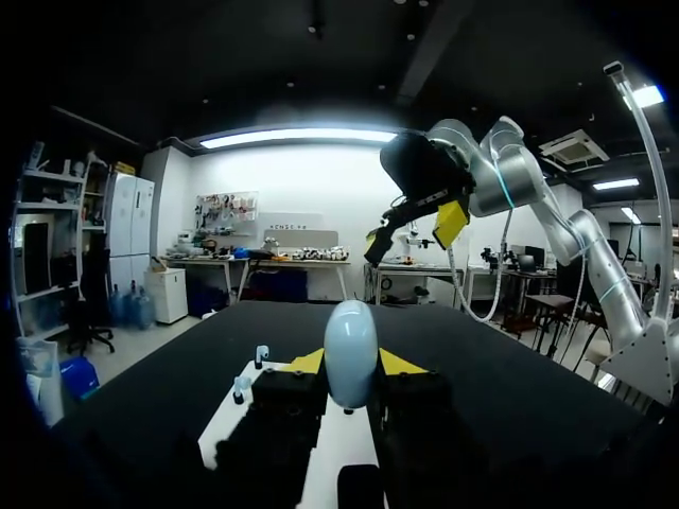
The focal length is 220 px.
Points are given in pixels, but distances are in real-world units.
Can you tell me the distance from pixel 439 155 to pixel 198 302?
2972mm

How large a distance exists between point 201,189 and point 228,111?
133.9 cm

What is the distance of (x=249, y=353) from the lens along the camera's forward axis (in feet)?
1.05

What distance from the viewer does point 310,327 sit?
470mm

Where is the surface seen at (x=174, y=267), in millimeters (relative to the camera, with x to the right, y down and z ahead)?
(-2676, 10, 2518)

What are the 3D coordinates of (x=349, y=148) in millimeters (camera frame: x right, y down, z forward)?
(-86, -1771, 3025)

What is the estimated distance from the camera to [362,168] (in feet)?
9.98

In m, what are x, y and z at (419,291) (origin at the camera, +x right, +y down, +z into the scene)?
(0.892, 0.334, 3.012)

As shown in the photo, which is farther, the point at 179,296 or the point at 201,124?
the point at 201,124

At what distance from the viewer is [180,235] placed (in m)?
2.71

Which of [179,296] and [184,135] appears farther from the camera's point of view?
[184,135]

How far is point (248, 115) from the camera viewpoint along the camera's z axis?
94.47 inches

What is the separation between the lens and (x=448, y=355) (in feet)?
1.13

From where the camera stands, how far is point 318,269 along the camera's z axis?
3045mm

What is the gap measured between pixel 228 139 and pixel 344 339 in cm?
345.2

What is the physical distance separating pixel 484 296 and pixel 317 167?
131.01 inches

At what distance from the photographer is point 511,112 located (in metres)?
2.23

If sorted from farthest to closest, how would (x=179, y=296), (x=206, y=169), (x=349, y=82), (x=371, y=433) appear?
(x=206, y=169) → (x=349, y=82) → (x=179, y=296) → (x=371, y=433)

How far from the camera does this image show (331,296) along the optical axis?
309.0 cm

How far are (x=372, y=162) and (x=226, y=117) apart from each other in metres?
2.38

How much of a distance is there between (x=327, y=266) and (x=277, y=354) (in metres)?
2.24

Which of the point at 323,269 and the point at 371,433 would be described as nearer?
the point at 371,433

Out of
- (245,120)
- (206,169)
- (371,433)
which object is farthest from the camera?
(206,169)
